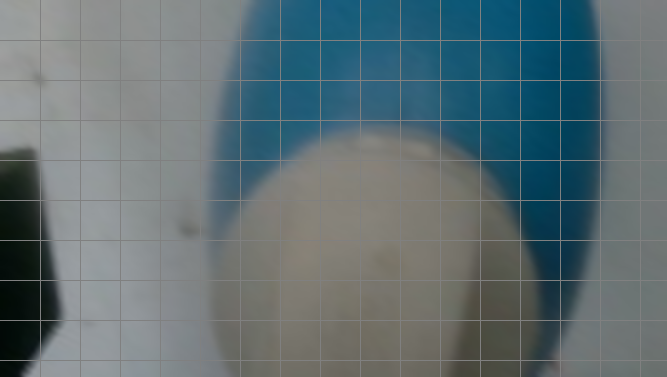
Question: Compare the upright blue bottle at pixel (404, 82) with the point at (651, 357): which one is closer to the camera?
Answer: the upright blue bottle at pixel (404, 82)

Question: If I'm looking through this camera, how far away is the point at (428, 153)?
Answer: approx. 74 millimeters

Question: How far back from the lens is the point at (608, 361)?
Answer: approx. 271 millimeters

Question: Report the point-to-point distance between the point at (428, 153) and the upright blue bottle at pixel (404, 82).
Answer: approx. 12 millimeters

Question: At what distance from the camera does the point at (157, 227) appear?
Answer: approx. 284 millimeters

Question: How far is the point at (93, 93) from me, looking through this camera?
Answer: approx. 274 millimeters

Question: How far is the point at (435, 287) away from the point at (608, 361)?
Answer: approx. 228 millimeters

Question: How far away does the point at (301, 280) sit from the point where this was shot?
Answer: approx. 69 millimeters

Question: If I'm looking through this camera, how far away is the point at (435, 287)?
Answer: approx. 67 millimeters

